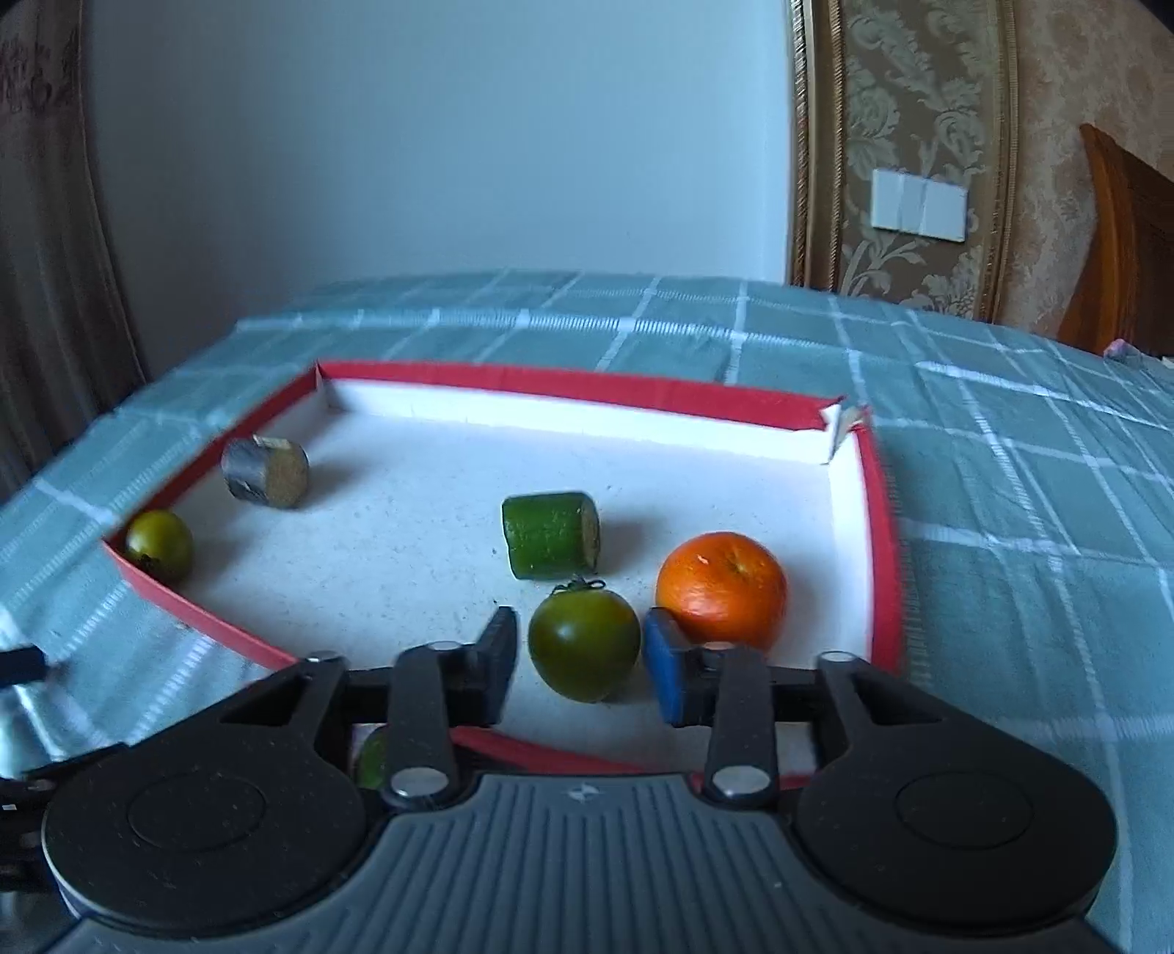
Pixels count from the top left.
Input: Does the green round fruit near column 585, row 634 have a width below 5 centimetres?
Output: Yes
Input: Which 3D move takes the green round fruit near column 585, row 634 to the orange near column 719, row 584, stated as camera left/right, up/down and forward/back distances?
Output: Right: 4.1 centimetres, up: 0.6 centimetres, forward: 3.1 centimetres
